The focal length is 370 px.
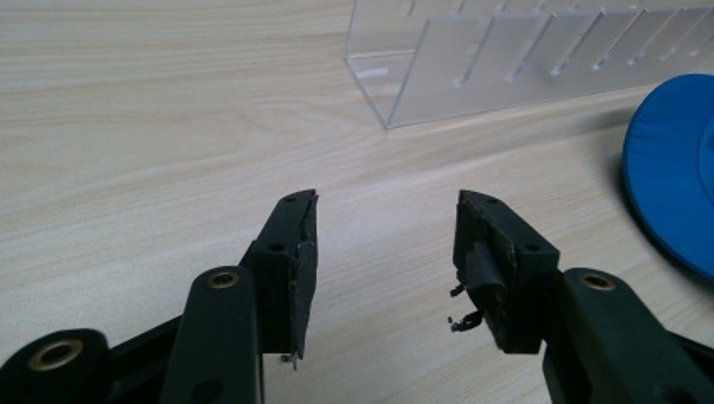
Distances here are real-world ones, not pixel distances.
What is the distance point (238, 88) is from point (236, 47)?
0.04 meters

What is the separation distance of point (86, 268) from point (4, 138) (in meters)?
0.08

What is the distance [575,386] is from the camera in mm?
64

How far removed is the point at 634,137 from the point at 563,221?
0.245ft

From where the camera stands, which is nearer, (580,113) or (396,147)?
(396,147)

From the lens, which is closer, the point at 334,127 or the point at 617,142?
the point at 334,127

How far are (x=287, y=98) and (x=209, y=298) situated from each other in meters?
0.16

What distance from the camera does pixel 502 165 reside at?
0.701 feet

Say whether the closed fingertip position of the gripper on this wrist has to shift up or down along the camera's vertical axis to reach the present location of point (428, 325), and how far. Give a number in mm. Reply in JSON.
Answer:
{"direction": "down", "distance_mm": 44}

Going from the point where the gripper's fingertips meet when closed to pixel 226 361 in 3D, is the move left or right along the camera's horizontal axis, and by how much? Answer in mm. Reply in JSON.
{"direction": "left", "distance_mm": 28}

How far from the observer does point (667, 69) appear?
29.0 centimetres

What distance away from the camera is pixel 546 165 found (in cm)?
22.2

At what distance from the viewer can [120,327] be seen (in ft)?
0.42

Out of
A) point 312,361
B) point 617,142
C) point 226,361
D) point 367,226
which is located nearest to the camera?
point 226,361

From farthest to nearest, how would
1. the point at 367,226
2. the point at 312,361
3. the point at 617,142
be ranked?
the point at 617,142 → the point at 367,226 → the point at 312,361

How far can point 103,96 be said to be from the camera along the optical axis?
0.18m

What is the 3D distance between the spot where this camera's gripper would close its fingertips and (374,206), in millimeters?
66

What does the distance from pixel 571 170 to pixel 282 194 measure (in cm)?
17.6

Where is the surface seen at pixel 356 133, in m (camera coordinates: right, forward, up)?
(-0.001, 0.204, 0.038)

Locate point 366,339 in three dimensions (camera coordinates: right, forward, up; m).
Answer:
(0.004, 0.143, -0.054)

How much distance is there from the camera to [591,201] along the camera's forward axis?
0.698 feet

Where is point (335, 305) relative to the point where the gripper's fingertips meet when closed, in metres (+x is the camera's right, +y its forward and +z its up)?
(-0.018, 0.035, -0.034)

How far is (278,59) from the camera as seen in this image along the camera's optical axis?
225 millimetres

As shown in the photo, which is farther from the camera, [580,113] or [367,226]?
[580,113]

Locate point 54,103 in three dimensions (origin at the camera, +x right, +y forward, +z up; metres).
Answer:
(-0.145, 0.174, 0.047)

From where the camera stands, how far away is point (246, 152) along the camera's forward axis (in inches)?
7.14

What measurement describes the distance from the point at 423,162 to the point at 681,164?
158 mm
